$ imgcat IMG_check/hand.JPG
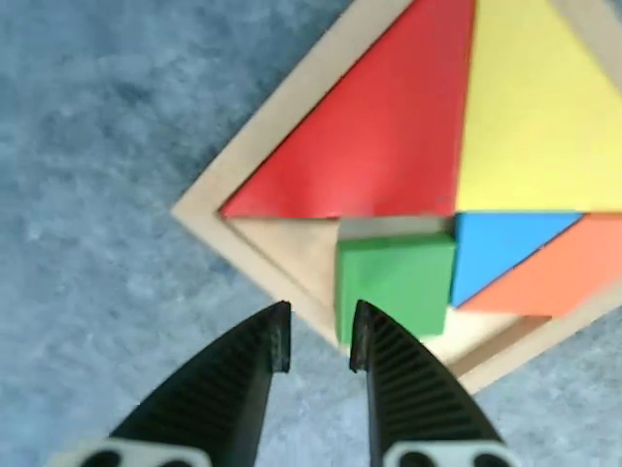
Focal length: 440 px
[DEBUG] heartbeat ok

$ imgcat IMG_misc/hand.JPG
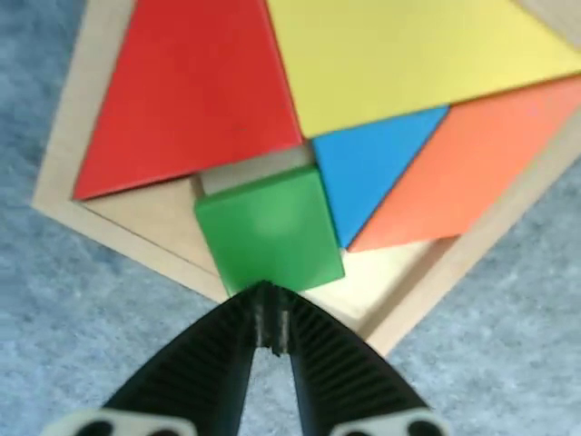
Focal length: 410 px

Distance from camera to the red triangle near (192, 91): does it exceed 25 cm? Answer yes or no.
No
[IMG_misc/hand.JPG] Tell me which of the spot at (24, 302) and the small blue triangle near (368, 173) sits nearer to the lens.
The small blue triangle near (368, 173).
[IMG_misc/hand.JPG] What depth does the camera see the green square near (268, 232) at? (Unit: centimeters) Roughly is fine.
Looks like 12 cm.
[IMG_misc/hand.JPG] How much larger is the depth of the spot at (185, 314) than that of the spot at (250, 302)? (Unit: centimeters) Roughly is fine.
Around 3 cm, I think.
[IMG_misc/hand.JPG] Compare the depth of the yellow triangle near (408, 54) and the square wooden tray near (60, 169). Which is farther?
The square wooden tray, by depth.
